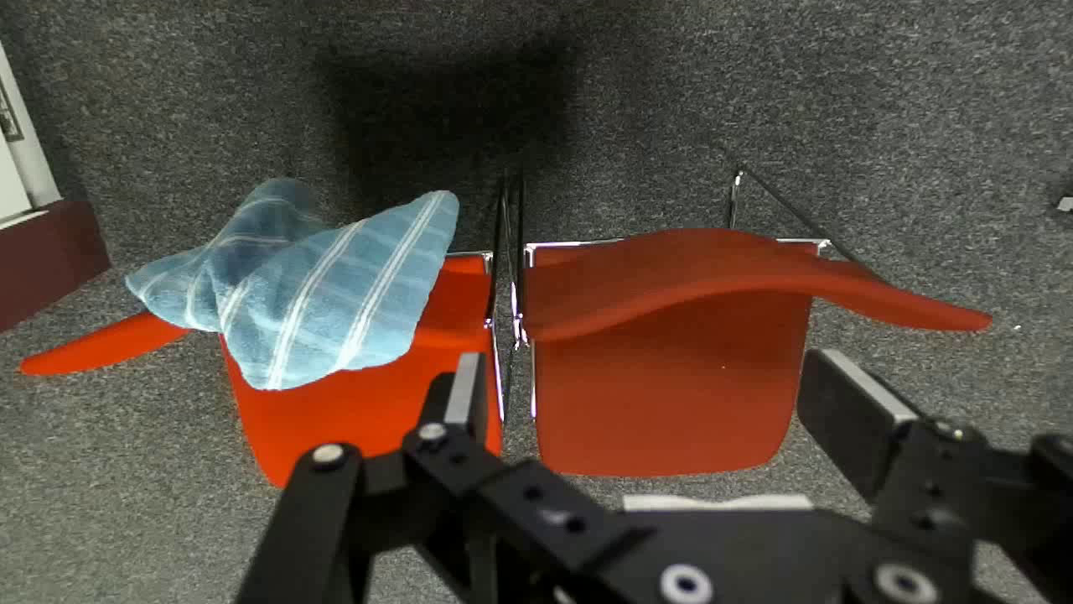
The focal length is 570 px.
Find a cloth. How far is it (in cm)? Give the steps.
Position in the image: (311, 290)
Edge pixels: (135, 272), (428, 296)
Span in the image = sqrt((428 - 135)^2 + (296 - 272)^2) = 294 px
True span ≈ 29.0 cm
Distance = focal length * true span / span in the image = 570 * 29.0 / 294 = 56.2 cm
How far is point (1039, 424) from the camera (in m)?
1.529
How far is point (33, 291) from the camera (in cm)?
110.1
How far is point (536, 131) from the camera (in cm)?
120.3
